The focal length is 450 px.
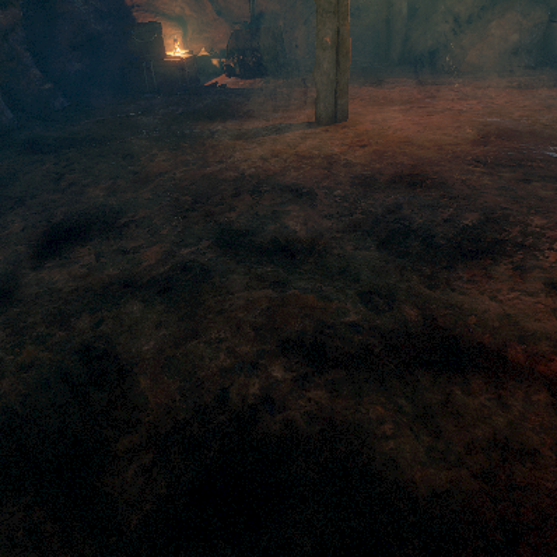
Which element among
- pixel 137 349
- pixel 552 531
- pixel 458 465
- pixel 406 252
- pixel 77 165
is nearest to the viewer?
pixel 552 531

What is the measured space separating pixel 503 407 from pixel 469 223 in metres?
2.22

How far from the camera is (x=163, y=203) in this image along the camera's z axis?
212 inches

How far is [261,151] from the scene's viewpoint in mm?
6685

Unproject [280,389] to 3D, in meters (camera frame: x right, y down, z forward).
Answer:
(-0.01, 0.67, 2.91)

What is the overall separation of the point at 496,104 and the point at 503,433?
22.9ft

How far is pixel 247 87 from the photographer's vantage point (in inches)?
438

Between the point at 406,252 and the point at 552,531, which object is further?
the point at 406,252

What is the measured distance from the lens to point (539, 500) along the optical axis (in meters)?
2.52

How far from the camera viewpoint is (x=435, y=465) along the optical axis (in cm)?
260

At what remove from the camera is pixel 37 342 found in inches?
134

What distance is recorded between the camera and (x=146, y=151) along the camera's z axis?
6.79m

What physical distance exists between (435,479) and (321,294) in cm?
154

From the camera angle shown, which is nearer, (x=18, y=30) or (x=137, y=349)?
(x=137, y=349)

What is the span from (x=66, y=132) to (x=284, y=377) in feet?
26.1

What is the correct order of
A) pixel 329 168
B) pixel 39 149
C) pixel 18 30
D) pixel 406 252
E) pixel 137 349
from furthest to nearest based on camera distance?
1. pixel 18 30
2. pixel 39 149
3. pixel 329 168
4. pixel 406 252
5. pixel 137 349

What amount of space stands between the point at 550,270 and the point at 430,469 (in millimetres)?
2198

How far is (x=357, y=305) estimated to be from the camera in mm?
3608

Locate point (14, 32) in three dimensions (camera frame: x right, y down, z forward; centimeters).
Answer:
(-652, -607, 968)

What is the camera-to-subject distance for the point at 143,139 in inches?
287

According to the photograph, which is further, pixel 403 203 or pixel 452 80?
pixel 452 80

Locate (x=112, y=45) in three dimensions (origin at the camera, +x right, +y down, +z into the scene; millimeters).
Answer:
(-5229, -7367, 12778)

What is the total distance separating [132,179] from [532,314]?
4856 mm
